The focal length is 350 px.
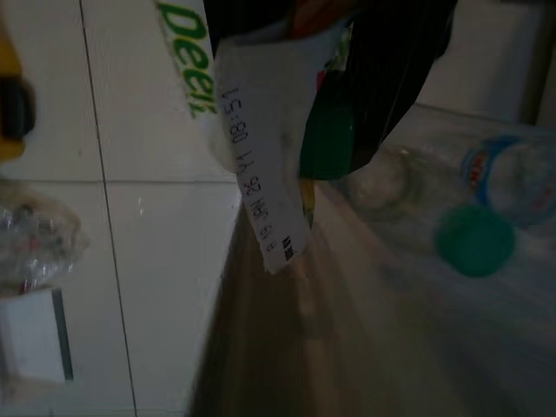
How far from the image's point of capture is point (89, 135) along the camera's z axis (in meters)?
0.641

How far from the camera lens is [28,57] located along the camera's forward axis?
1.967ft

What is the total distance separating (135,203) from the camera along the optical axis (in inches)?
26.67

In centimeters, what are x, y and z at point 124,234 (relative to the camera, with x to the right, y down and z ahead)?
(-30.8, 3.7, 69.8)

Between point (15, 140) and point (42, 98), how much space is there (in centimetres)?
9.0

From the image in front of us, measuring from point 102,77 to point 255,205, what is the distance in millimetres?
669

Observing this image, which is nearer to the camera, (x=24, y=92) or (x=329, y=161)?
(x=329, y=161)

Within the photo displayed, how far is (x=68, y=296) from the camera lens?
74.0cm

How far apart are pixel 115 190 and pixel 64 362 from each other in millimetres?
441

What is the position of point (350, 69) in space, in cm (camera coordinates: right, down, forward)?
(1.5, -3.1, 7.1)

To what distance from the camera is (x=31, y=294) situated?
2.349 ft

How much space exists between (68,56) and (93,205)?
0.889 ft

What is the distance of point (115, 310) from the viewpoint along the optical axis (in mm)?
754

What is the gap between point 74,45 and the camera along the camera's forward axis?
0.595 meters

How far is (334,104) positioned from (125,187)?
0.666m

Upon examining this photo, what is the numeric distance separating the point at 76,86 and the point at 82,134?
0.084 meters

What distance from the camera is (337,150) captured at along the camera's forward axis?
0.077m

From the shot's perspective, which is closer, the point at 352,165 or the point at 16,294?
the point at 352,165

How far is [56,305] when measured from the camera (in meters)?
0.741

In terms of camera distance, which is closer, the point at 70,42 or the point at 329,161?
the point at 329,161

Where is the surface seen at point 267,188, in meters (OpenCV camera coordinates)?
(-0.002, -0.006, 0.070)
